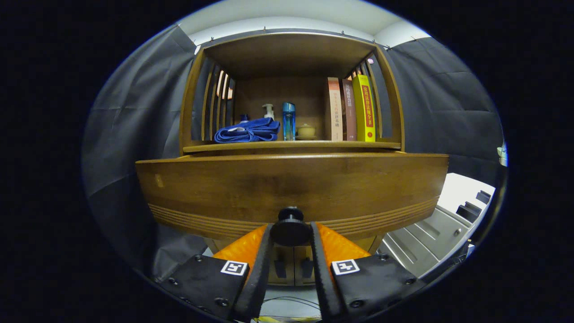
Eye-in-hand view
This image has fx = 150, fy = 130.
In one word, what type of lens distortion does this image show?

Fisheye

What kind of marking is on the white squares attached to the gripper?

They have a black-and-white, blocky code-like pattern.

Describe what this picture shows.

A gripper with orange parts points toward a wooden cabinet whose shelf holds books, a folded blue cloth, a blue bottle and a few other small items.

Calculate the distance from the point at (291, 146) to the point at (306, 131).

Around 30.2 centimetres

